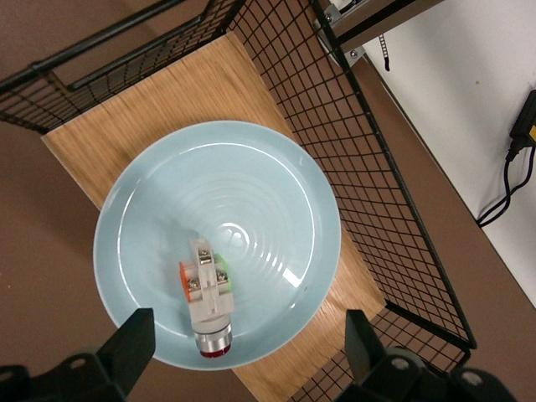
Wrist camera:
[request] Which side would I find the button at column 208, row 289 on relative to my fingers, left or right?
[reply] Left.
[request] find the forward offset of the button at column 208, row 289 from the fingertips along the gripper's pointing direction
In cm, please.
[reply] Approx. 4.9 centimetres.
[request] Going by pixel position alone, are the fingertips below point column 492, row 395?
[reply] No.
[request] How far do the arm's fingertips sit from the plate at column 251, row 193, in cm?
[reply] Approx. 11.4 centimetres.
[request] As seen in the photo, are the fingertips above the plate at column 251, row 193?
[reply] No.
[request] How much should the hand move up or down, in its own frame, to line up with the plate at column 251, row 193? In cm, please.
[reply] 6.3 centimetres up.
